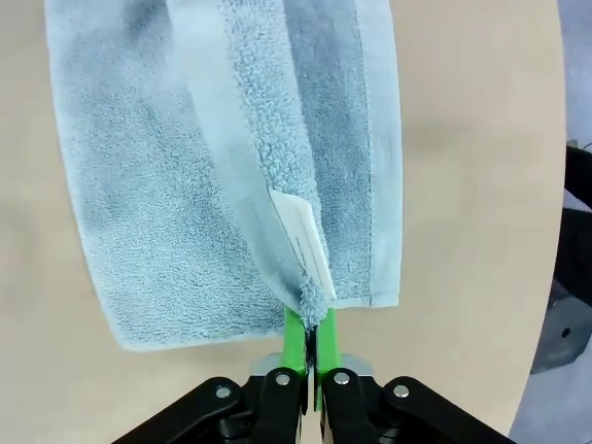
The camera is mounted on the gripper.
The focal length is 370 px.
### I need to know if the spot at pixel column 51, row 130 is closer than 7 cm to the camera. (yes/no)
no

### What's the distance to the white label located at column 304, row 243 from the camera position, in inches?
5.2

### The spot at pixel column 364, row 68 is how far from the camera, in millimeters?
171

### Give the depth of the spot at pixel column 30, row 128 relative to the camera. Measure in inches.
6.6

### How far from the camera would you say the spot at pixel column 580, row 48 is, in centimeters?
98.5

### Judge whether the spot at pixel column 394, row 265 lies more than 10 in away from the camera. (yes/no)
no

